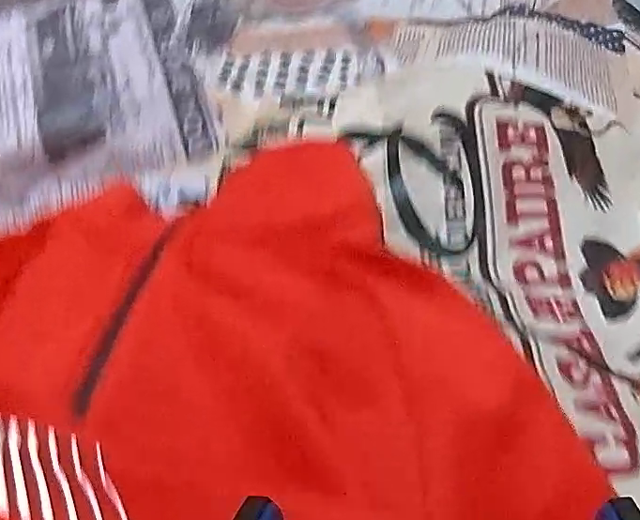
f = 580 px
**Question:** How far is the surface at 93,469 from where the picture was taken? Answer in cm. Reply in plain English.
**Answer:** The z-distance from the camera to the surface at 93,469 is 22.0cm.

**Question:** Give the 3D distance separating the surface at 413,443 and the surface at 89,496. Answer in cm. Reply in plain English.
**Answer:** The surface at 413,443 and the surface at 89,496 are 13.7cm apart.

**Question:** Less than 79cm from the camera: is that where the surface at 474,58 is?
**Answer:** Yes

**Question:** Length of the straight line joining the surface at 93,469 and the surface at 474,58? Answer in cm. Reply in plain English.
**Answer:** The distance from the surface at 93,469 to the surface at 474,58 is 35.9cm.

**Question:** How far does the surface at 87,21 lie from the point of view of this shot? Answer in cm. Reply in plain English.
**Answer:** The camera sees the surface at 87,21 at a depth of 46.7cm.

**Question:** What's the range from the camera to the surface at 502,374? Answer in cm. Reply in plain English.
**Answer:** Relative to the camera, the surface at 502,374 sits at a depth of 23.9cm.

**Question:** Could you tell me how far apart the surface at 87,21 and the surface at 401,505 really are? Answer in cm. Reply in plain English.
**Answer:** The Euclidean distance from the surface at 87,21 to the surface at 401,505 measures 47.9cm.

